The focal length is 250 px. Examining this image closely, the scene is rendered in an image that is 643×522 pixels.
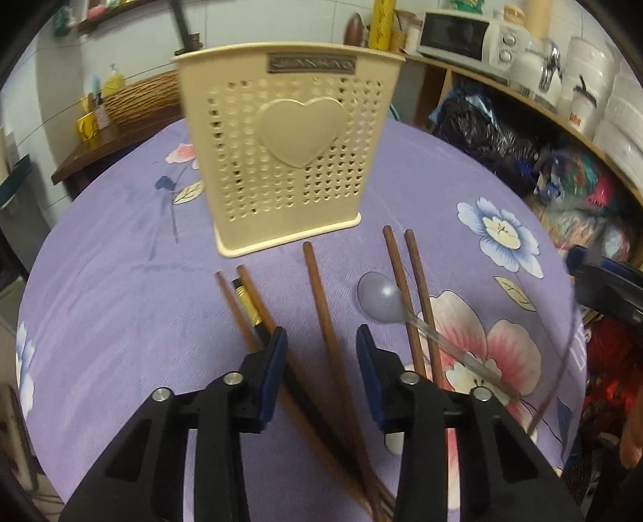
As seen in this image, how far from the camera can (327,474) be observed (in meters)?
0.101

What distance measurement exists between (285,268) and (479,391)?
0.152 m

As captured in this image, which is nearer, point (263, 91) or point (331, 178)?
point (263, 91)

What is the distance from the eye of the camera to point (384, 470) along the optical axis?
10.2 cm

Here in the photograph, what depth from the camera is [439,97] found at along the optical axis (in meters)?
0.763

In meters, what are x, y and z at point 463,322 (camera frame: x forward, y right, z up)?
(0.168, 0.110, -0.041)

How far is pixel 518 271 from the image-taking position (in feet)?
0.689

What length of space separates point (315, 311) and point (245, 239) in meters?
0.078

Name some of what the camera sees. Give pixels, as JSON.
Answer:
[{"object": "gold band", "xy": [245, 296]}, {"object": "clear plastic spoon", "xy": [379, 298]}]

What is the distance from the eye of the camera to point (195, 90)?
86 mm

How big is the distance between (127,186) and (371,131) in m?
0.318

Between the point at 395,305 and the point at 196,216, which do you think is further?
the point at 196,216

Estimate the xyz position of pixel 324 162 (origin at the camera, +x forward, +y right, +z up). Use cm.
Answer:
(15.8, 0.1, 7.3)

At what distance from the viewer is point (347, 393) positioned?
0.132 meters

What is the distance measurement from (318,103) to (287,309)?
133 millimetres

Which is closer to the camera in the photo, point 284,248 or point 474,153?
point 284,248

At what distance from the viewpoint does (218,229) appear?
0.169 m

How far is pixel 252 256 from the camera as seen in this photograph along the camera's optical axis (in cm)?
19.1
